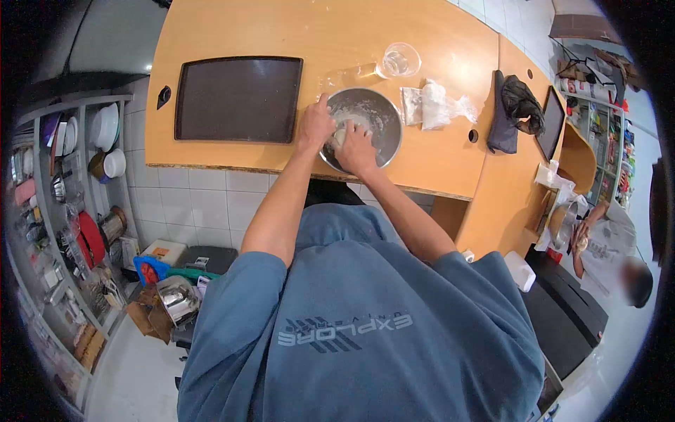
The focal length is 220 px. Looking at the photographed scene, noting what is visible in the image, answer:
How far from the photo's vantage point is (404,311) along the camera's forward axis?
226 millimetres

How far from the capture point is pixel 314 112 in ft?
1.416

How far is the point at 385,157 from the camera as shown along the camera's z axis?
0.559 metres

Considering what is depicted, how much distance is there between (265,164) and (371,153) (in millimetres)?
292

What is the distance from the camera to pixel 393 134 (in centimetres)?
53.0

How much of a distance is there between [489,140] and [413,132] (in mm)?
314

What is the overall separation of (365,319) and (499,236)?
922 millimetres

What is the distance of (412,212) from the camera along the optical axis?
0.389 meters

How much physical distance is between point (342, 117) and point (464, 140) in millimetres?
419

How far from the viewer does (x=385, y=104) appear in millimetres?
486

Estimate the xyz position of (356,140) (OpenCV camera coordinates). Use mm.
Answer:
(43, -166, 478)

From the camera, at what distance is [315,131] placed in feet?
1.428

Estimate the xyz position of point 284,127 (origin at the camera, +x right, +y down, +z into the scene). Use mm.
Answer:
(-139, -225, 527)

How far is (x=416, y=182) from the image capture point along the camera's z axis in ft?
2.235

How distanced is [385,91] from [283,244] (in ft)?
1.647

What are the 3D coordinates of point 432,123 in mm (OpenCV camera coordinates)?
(272, -257, 543)

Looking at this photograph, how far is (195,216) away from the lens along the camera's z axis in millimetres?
1373
